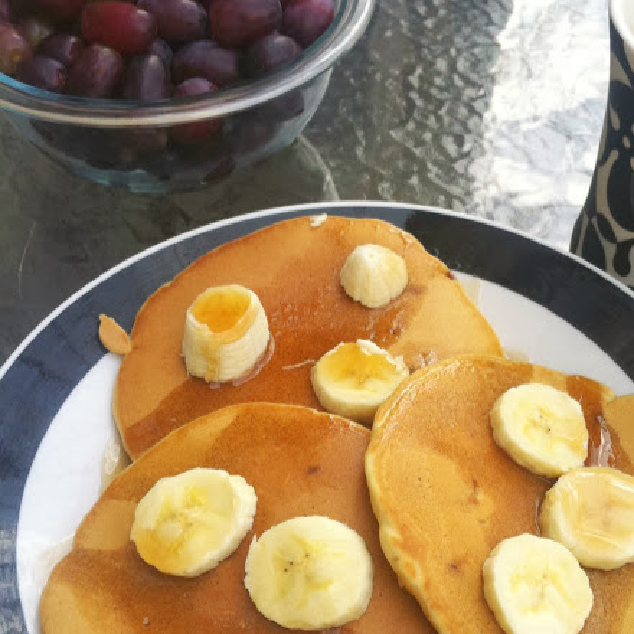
[request] camera to the point at <342, 614> distance pls
Use a full sentence.
[reply] The range from the camera to the point at <342, 614> is 0.356 meters.
[request] Depth reading at the red grape at <206, 62>? Use a full sentence.
[reply] From the viewpoint of this photo, the red grape at <206, 62> is 0.436 meters away.
[request] So how far away from us is the pancake at <505, 499> in this picture? Use a full sentence.
[reply] The range from the camera to the pancake at <505, 499> is 0.382 meters.
[request] please estimate depth for the point at <396, 342>
Use a full sentence.
[reply] Looking through the camera, the point at <396, 342> is about 0.420 meters away.
[request] From the red grape at <206, 62>, how far is the pancake at <505, 499>? Use a full sentence.
[reply] The pancake at <505, 499> lies at a distance from the red grape at <206, 62> of about 0.180 meters.
